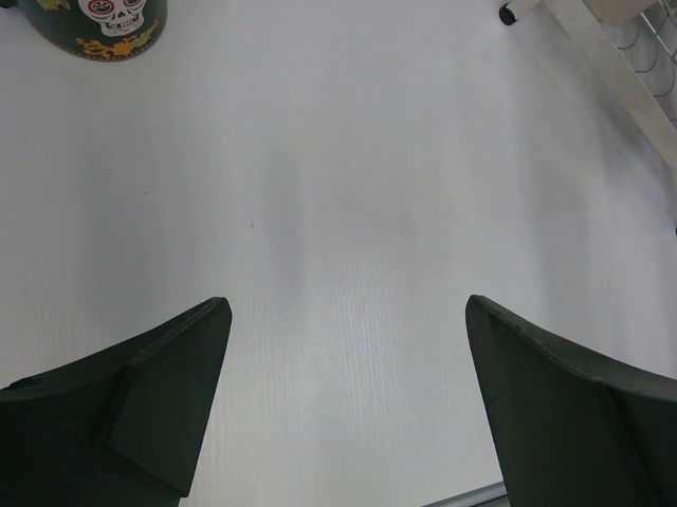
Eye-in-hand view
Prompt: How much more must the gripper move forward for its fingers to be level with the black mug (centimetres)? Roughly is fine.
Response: 21cm

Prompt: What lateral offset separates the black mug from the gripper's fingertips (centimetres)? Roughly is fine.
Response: 17cm left

